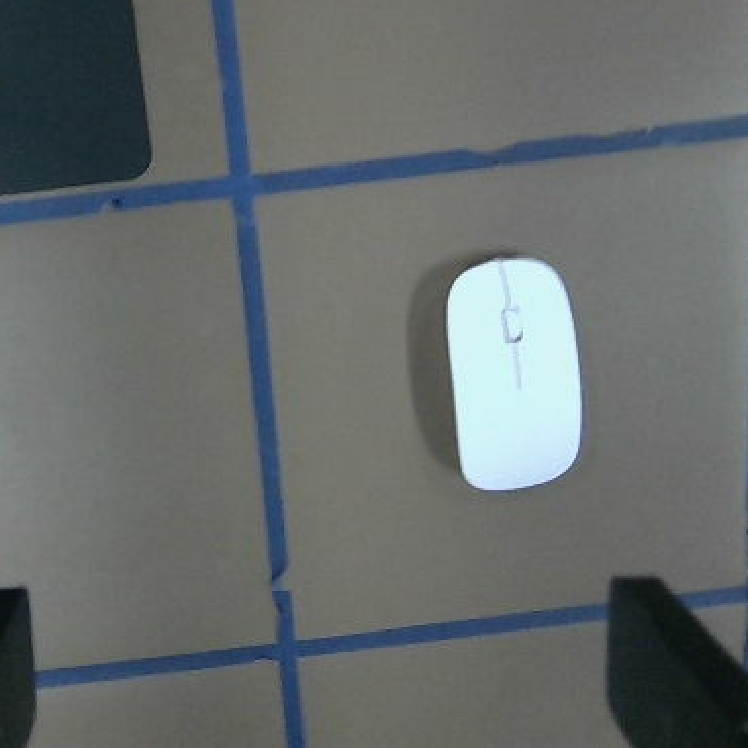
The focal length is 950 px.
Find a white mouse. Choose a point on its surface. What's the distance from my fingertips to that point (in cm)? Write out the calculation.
Where the fingertips would meet: pixel (313, 604), depth ≈ 16.0 cm
White mouse: pixel (513, 356), depth ≈ 42.6 cm
Ahead = object depth - fingertip depth = 42.6 - 16.0 = 26.6 cm
Right of the fingertips ≈ 11.0 cm
Down from the fingertips ≈ -1.6 cm
Straight-line distance = √(ahead² + right² + down²) = √(26.6² + 11.0² + (-1.6)²) = 28.8 cm
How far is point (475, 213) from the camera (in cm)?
43.4
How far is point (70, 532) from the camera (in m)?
0.465
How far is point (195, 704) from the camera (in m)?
0.491
